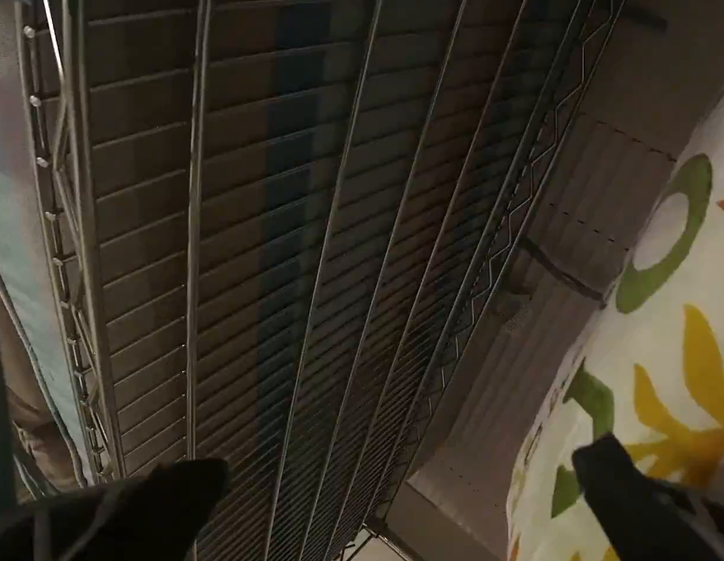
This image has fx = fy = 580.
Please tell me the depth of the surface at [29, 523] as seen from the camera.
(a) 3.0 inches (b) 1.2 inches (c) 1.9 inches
(a)
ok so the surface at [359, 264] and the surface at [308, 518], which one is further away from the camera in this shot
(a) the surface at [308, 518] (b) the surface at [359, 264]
(a)
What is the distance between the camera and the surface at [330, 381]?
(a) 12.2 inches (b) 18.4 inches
(b)
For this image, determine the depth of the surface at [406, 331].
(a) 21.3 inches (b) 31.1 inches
(a)
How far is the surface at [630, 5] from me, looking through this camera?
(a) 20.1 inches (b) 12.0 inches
(a)
